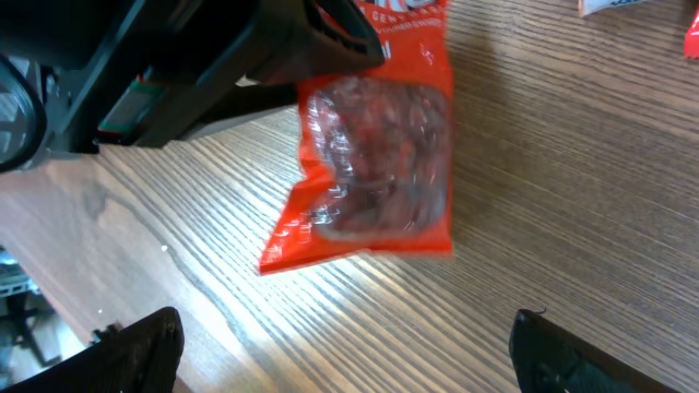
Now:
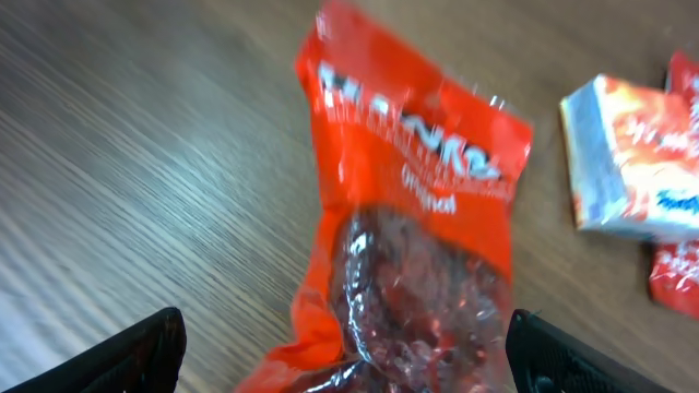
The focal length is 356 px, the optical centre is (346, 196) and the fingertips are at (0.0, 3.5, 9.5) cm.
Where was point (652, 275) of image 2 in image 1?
[691, 30]
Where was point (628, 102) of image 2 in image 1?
out of view
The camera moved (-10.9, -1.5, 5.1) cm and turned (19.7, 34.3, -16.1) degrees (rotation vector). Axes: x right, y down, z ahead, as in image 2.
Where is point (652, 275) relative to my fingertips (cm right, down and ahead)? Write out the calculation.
Match in image 1: (691, 30)
Lens distortion: small
Corrected for the turn = (691, 30) rotated by (-19.7, -34.3, 16.1) degrees = (408, 234)
Parallax in x = 408 - 652 = -244 px
Pixels from centre = 408 - 346 = 62 px
Depth = (focal length × move right - pixels from centre × move ahead) / parallax = (356 × (-10.9) - 62 × 5.1) / (-244) = (-3880.4 - 316.2) / (-244) = -4196.6 / (-244) = 17.2 cm
Right of the camera ≈ 15.0 cm
Down from the camera ≈ 3.9 cm
From the fingertips = (right, down, depth) - fingertips = (15.0, 3.9, 17.2) - (0.0, 3.5, 9.5) = (15.0, 0.4, 7.7) cm
Between the fingers? no
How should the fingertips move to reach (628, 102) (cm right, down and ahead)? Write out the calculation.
Match in image 1: out of view, so can't triangulate
Depth ≈ 16.9 cm
Right of the camera ≈ 13.6 cm
Down from the camera ≈ -4.5 cm
From the fingertips = (right, down, depth) - fingertips = (13.6, -4.5, 16.9) - (0.0, 3.5, 9.5) = (13.6, -8.0, 7.4) cm
Between the fingers? no
